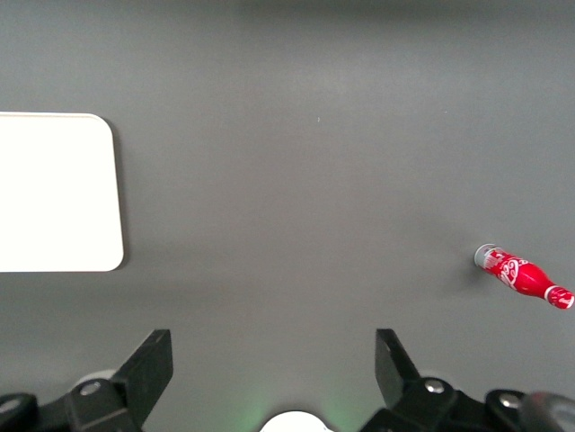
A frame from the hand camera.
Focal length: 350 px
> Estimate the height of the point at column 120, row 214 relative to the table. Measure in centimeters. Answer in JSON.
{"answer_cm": 0.0}
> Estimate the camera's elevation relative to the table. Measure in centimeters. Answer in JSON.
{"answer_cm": 59.0}
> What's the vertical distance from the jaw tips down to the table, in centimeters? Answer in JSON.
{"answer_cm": 45.1}
